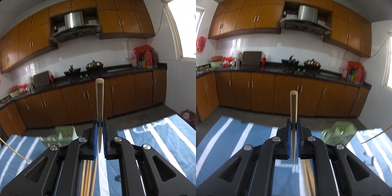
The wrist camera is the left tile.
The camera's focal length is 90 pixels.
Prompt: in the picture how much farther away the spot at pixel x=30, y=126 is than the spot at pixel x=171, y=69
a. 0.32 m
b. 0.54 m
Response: a

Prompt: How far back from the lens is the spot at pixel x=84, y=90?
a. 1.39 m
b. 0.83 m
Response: a

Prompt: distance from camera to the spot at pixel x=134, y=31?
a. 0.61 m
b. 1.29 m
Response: b

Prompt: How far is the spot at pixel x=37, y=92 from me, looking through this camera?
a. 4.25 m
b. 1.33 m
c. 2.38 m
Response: b

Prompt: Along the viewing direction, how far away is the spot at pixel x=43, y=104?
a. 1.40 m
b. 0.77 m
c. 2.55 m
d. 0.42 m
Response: a

